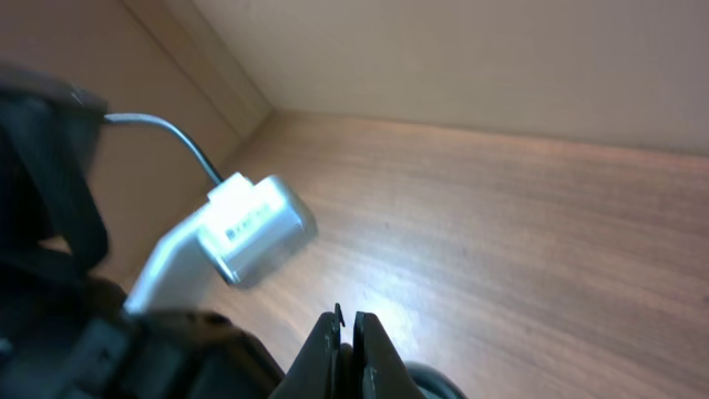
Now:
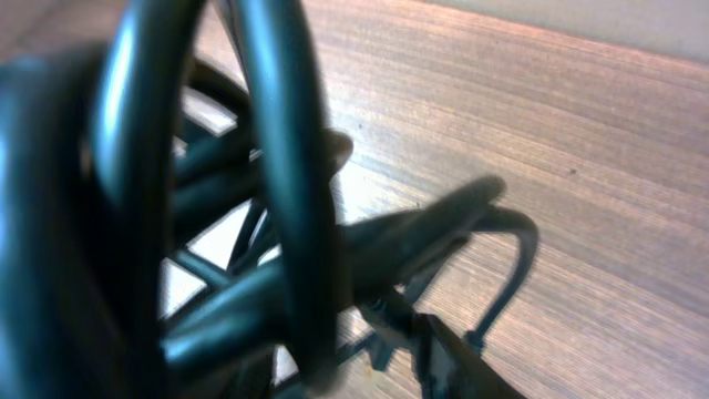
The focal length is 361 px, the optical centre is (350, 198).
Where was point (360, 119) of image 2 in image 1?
[464, 246]
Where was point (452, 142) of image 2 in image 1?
[558, 268]
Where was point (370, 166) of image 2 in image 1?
[478, 292]
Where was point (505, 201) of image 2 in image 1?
[627, 331]
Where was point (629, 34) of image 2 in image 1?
out of view
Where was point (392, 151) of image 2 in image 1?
[498, 277]
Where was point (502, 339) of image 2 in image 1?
out of view
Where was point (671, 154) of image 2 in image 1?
out of view
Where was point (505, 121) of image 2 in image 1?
[614, 245]
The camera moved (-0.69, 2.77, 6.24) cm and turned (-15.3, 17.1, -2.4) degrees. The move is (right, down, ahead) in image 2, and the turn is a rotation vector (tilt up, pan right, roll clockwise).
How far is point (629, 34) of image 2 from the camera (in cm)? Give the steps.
In image 1: out of view, so can't triangulate
Estimated depth ~ 35.3 cm
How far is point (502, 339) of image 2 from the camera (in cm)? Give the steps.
In image 1: out of view, so can't triangulate
Estimated depth ~ 27.9 cm
